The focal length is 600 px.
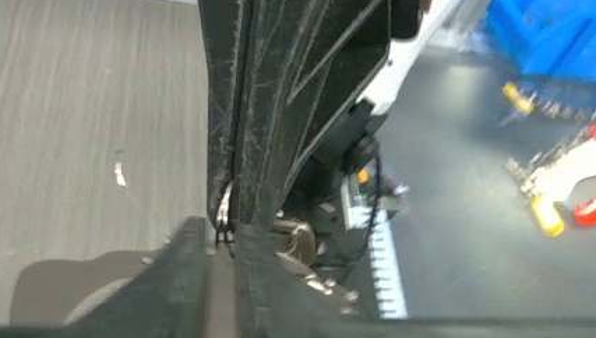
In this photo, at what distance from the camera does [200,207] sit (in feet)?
1.965

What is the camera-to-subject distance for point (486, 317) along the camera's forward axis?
61.6 centimetres

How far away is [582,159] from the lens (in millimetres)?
788

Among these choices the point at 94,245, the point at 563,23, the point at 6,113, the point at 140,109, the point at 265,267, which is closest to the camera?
the point at 265,267

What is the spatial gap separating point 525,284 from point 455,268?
0.248 feet

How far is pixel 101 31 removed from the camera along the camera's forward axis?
0.705 meters

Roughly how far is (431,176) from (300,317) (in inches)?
25.29

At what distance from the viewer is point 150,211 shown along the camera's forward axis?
1.903 feet

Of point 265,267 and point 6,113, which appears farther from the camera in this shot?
point 6,113

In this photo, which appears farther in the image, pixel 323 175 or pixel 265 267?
pixel 323 175

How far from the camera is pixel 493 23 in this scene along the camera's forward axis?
0.897m

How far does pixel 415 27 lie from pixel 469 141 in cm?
59.7

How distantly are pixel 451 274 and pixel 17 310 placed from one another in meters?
0.417

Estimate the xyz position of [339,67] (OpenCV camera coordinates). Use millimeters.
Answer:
(12, -30, 183)

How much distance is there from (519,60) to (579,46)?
0.239 feet

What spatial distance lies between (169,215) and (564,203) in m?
0.458

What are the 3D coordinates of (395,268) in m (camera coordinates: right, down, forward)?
(0.095, 0.100, 0.621)

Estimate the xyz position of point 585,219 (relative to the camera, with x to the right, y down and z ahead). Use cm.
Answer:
(32.3, 5.8, 72.6)

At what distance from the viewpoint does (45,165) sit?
1.886 ft

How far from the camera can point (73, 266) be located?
0.524 meters

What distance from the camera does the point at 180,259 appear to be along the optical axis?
0.362 ft

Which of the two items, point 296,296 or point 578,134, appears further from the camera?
point 578,134

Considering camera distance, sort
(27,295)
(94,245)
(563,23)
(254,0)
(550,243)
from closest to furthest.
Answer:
(254,0), (27,295), (94,245), (550,243), (563,23)
